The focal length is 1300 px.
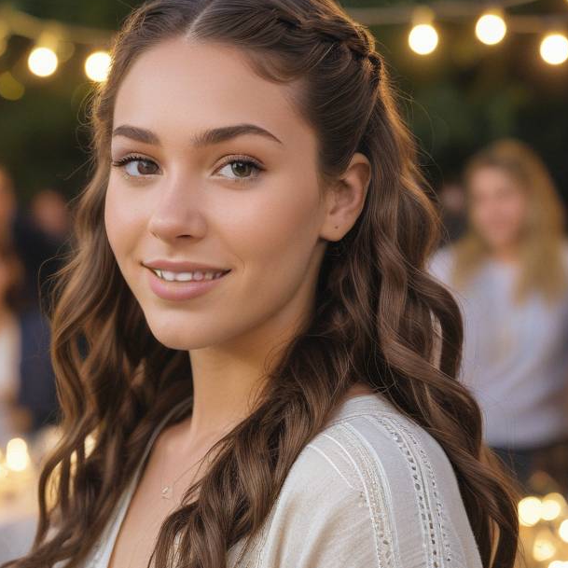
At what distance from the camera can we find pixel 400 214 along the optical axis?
1.59 metres

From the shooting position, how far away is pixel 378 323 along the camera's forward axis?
1.56m

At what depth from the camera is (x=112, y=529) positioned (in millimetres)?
1738

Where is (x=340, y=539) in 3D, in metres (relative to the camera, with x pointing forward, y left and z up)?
(1.30, -0.06, -0.26)

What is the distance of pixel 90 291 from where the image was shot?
1.88 meters

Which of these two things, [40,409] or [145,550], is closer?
[145,550]

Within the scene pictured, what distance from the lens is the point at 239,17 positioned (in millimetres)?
1506

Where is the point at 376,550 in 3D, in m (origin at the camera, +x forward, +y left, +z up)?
(1.28, -0.09, -0.26)

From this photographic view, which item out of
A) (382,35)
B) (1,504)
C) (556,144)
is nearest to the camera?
(1,504)

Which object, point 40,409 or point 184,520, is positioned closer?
point 184,520

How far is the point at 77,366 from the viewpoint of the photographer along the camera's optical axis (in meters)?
1.94

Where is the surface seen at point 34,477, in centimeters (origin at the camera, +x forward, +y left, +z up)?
(456, 89, -68)

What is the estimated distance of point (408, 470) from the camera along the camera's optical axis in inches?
52.0

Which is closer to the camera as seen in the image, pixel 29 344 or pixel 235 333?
pixel 235 333

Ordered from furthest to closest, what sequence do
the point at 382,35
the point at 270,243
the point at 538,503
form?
the point at 382,35 → the point at 538,503 → the point at 270,243

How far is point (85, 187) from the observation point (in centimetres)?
190

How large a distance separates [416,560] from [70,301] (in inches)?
31.5

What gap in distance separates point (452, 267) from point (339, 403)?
3625mm

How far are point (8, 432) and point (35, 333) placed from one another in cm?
44

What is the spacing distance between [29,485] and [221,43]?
325 centimetres

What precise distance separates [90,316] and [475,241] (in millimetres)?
3336

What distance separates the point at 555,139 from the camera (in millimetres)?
12278

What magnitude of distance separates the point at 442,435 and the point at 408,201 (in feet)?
1.01
